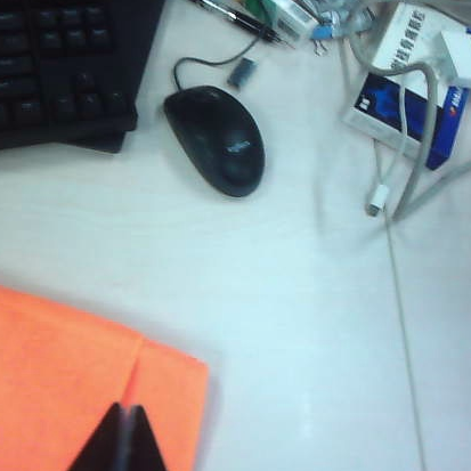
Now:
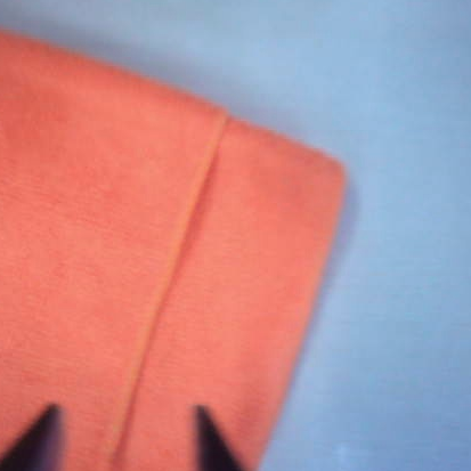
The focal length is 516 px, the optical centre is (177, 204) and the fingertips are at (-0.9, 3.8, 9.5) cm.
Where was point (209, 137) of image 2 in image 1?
[133, 349]
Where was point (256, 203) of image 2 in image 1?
[160, 388]
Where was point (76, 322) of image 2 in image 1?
[49, 468]
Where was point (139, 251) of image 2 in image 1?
[91, 418]
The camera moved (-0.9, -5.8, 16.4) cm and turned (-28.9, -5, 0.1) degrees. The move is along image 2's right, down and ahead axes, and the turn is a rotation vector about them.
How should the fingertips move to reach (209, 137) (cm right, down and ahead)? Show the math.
Same point in image 1: (133, 349)
Lens distortion: small
With the camera's turn undone = (133, 349) rotated by (28.9, 5, -0.1) degrees = (179, 83)
Disparity in y = 83 - 137 = -54 px
Pixels from centre = 83 - 204 = -121 px
Depth = (focal length * move down - pixels from centre * move ahead) / disparity = (516 * (-5.8) - (-121) * 16.4) / (-54) = (-2992.8 - (-1984.4)) / (-54) = -1008.4 / (-54) = 18.7 cm
Right of the camera = (x - centre x) * depth / focal length = (209 - 177) * 18.7 / 516 = 1.2 cm
Down from the camera = (y - centre y) * depth / focal length = (137 - 204) * 18.7 / 516 = -2.4 cm
From the fingertips = (right, down, depth) - fingertips = (1.2, -2.4, 18.7) - (-0.9, 3.8, 9.5) = (2.1, -6.2, 9.2) cm
Between the fingers? no
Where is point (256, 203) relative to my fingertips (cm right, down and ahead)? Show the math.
Same point in image 1: (160, 388)
Lens distortion: small
With the camera's turn undone = (160, 388) rotated by (28.9, 5, -0.1) degrees = (206, 120)
Disparity in y = 120 - 203 = -83 px
Pixels from centre = 120 - 204 = -84 px
Depth = (focal length * move down - pixels from centre * move ahead) / disparity = (516 * (-5.8) - (-84) * 16.4) / (-83) = (-2992.8 - (-1377.6)) / (-83) = -1615.2 / (-83) = 19.5 cm
Right of the camera = (x - centre x) * depth / focal length = (256 - 177) * 19.5 / 516 = 3.0 cm
Down from the camera = (y - centre y) * depth / focal length = (203 - 204) * 19.5 / 516 = 0.0 cm
From the fingertips = (right, down, depth) - fingertips = (3.0, 0.0, 19.5) - (-0.9, 3.8, 9.5) = (3.9, -3.8, 10.0) cm
Between the fingers? no
